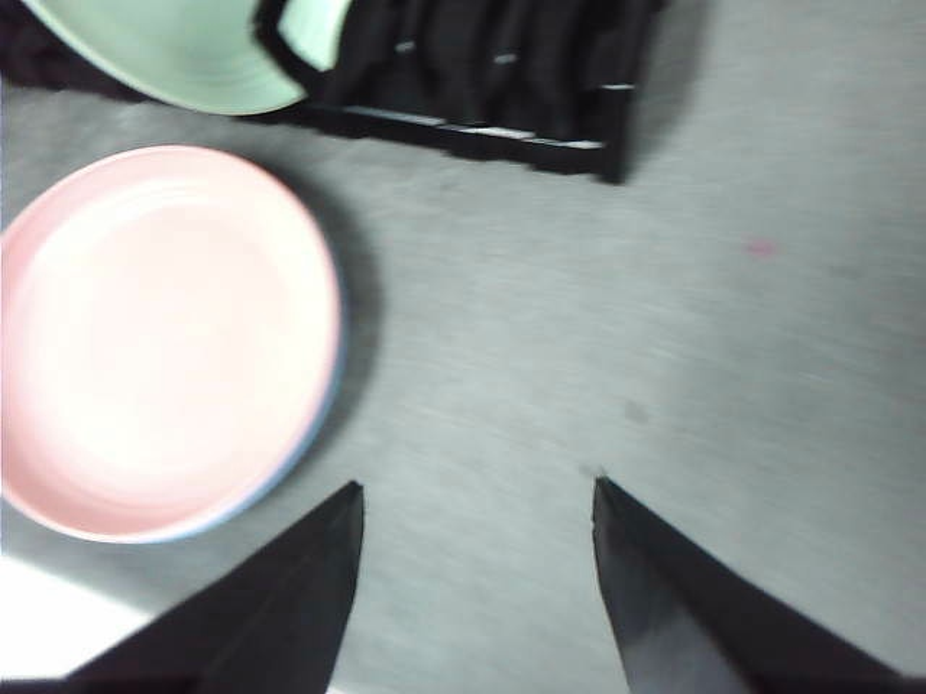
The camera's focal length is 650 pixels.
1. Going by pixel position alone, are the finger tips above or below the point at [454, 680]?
Above
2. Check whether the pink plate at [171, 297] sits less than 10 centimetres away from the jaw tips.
No
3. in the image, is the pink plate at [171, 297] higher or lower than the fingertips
Higher
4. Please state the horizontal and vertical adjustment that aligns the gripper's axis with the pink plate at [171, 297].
16.4 centimetres to the left, 3.2 centimetres down
